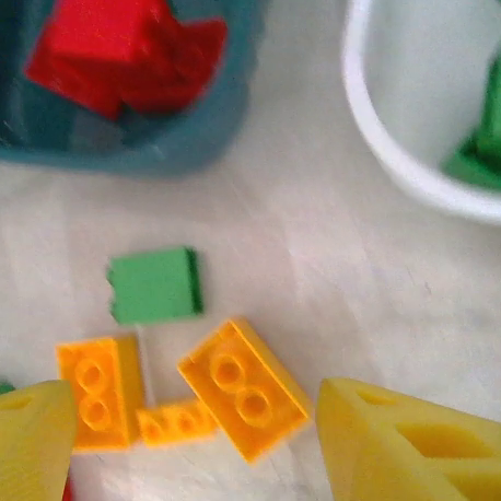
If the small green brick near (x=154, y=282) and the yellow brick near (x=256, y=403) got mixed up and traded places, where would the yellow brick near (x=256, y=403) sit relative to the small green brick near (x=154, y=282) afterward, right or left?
left
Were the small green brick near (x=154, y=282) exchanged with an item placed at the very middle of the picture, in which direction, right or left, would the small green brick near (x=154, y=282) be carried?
right
